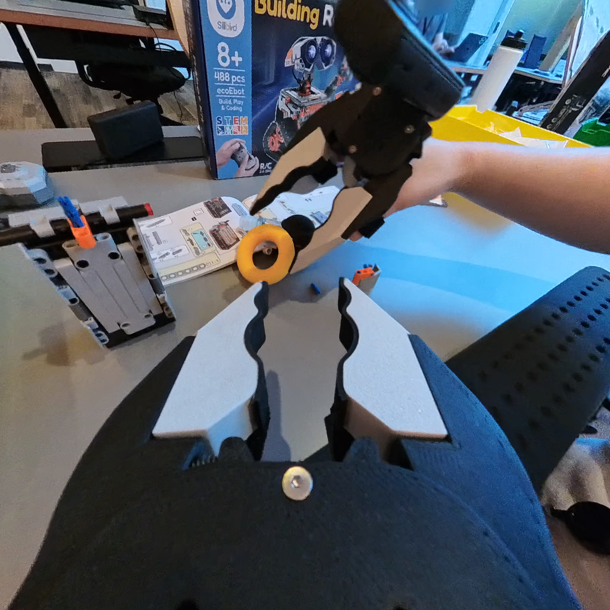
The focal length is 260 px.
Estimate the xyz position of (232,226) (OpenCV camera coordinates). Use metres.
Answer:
(-0.093, -0.100, 0.327)

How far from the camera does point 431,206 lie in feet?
1.56

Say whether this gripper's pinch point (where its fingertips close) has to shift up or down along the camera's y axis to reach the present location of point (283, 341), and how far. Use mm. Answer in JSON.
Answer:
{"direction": "down", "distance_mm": 49}

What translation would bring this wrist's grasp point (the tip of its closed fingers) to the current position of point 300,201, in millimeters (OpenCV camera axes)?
(-6, -152, 259)

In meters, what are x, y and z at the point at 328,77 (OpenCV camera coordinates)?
(0.037, -0.348, 0.393)

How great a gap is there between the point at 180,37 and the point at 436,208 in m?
0.47

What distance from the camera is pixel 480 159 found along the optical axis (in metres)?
0.25

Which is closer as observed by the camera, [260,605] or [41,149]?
[260,605]

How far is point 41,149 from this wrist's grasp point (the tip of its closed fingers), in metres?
0.55

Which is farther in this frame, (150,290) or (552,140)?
(552,140)

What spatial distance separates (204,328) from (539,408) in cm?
27.3

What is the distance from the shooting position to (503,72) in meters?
0.75

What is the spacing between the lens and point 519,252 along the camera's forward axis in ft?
1.36

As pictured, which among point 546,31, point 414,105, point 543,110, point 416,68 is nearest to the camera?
point 416,68

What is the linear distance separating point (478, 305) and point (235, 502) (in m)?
0.36

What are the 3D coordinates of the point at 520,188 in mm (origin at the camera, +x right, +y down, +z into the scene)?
(212, -115, 251)

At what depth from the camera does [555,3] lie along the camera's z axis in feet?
14.42

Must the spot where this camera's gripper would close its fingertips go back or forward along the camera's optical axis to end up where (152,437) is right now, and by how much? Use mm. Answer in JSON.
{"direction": "back", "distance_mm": 90}

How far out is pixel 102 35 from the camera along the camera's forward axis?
1149 millimetres

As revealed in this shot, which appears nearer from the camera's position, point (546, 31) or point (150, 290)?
point (150, 290)

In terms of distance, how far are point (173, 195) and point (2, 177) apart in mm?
174

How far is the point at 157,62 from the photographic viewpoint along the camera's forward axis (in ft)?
4.10

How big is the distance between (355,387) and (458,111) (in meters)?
0.81

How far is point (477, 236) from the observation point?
1.401ft

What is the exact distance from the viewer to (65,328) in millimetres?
222

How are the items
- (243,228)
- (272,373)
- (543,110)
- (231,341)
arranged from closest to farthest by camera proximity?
(231,341) → (272,373) → (243,228) → (543,110)

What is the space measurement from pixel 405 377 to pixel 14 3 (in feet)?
6.30
